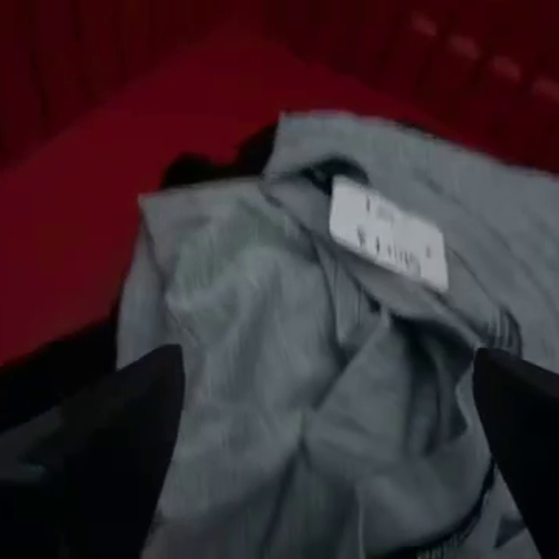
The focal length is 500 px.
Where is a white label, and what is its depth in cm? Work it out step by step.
Position in the image: (388, 233)
Opposite edges: (332, 205), (448, 263)
Span in the image = sqrt((448 - 332)**2 + (263 - 205)**2) = 130 px
True span ~ 4.9 cm
Distance = focal length * true span / span in the image = 500 * 4.9 / 130 = 18.8 cm
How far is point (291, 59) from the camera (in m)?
0.370
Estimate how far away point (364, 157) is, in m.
0.215
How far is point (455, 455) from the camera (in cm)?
14.7
